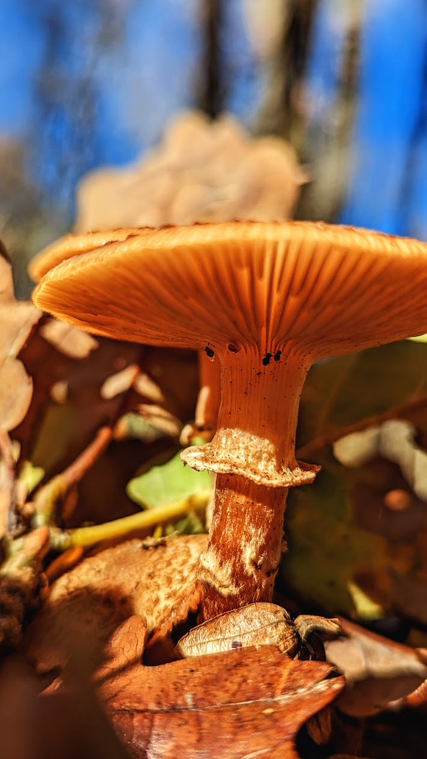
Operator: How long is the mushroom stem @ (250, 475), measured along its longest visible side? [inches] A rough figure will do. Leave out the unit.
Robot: 2
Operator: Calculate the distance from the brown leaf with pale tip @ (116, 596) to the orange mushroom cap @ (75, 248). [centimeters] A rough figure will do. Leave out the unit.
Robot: 6
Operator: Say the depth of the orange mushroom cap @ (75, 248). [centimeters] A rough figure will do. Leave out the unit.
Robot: 11
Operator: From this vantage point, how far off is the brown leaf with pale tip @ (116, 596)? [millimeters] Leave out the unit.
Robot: 119
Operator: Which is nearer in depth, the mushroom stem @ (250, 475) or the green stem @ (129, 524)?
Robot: mushroom stem
